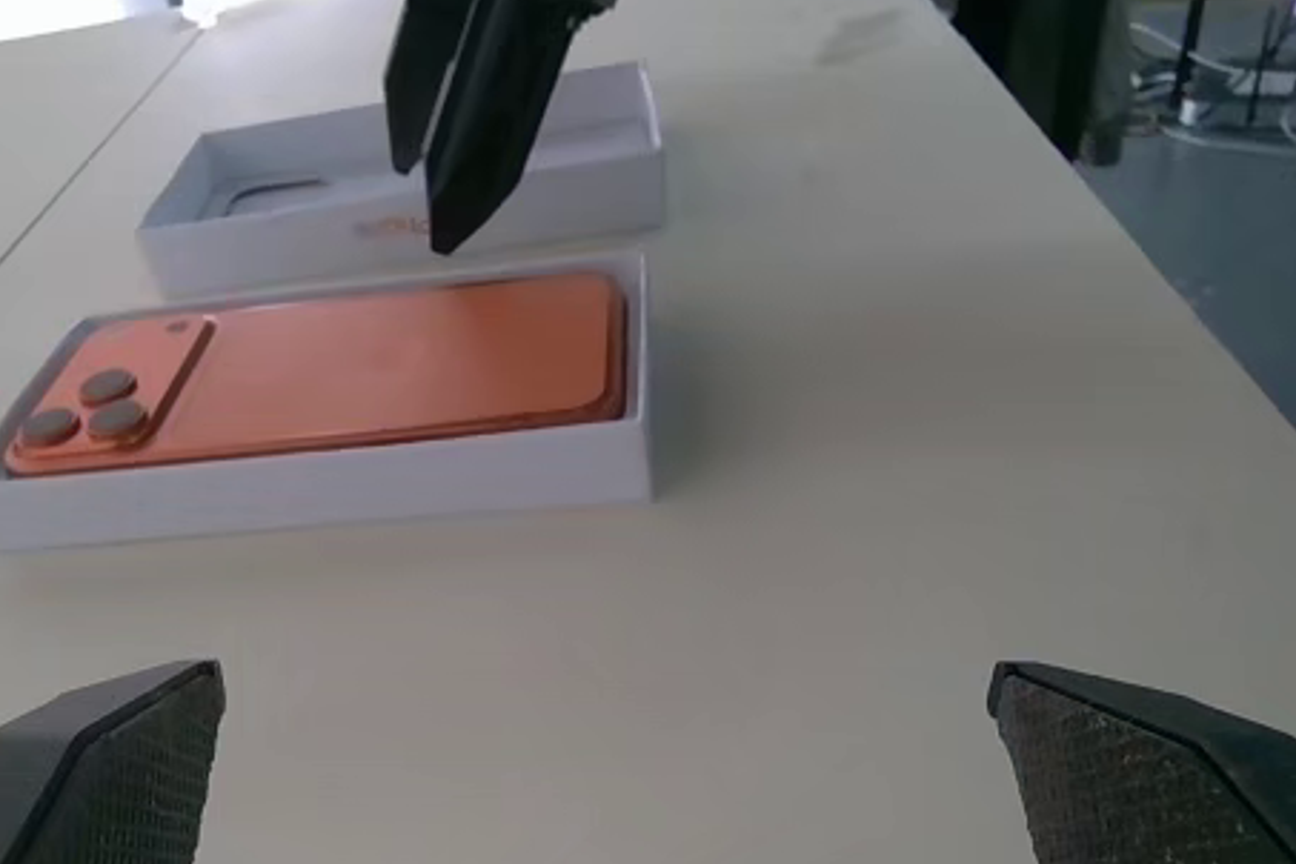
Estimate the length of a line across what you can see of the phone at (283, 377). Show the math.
Physical span: about 15.9 cm
Edge pixels: (38, 402), (624, 344)
Span in pixels = sqrt((624 - 38)^2 + (402 - 344)^2) = 589 px
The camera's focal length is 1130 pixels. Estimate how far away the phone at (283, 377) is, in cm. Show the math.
Depth = focal length * physical span / span in pixels = 1130 * 15.9 / 589 = 30.5 cm
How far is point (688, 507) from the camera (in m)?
0.263
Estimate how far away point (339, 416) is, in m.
0.271
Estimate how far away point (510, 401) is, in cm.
26.3
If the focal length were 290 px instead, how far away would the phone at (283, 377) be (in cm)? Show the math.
Depth = focal length * physical span / span in pixels = 290 * 15.9 / 589 = 7.8 cm
